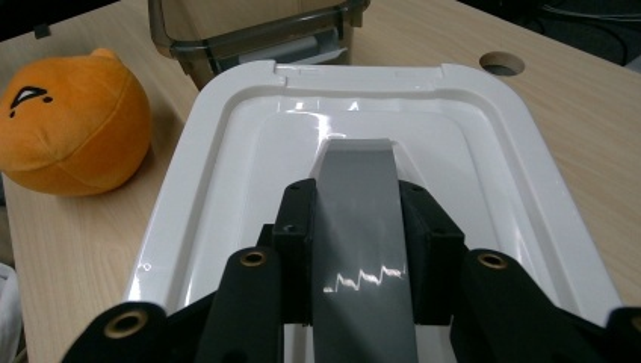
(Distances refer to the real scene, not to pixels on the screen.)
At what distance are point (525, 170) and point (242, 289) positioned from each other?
0.12 metres

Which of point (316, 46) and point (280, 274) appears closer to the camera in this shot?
point (280, 274)

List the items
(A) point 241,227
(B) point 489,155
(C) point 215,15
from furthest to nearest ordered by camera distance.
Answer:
(C) point 215,15 → (B) point 489,155 → (A) point 241,227

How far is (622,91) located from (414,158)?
1.131ft

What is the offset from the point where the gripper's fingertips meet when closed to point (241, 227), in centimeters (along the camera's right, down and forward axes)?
(-3.8, 0.8, 0.8)

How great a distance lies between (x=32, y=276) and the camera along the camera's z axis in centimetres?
26.9

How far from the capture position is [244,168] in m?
0.14

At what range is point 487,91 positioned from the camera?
0.17 m

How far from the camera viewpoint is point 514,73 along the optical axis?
372 millimetres

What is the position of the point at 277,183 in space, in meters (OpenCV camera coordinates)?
(-0.017, 0.000, 0.135)

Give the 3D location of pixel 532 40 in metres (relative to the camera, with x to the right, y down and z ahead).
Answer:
(0.264, -0.177, 0.404)

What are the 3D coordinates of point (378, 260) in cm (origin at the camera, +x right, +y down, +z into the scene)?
(1.4, 1.9, 7.9)

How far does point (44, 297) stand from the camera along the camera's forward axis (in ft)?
0.84

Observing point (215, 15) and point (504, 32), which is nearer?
point (215, 15)

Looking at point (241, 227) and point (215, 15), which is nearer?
point (241, 227)

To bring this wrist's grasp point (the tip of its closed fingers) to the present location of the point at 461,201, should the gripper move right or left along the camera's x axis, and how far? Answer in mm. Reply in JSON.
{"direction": "right", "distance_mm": 47}

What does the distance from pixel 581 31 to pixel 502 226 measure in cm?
202.1

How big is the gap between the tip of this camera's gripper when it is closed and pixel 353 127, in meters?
0.06

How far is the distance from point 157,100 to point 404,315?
1.341ft

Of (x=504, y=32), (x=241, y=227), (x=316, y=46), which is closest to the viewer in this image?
(x=241, y=227)

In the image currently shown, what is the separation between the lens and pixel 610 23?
62.59 inches

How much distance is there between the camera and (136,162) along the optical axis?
302mm

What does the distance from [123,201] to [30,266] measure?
8.5 centimetres

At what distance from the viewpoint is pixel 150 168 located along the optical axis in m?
0.33

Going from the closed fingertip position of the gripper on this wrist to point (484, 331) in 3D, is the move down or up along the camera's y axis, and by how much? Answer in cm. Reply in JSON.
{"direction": "down", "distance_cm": 1.6}

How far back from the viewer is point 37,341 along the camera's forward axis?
9.32 inches
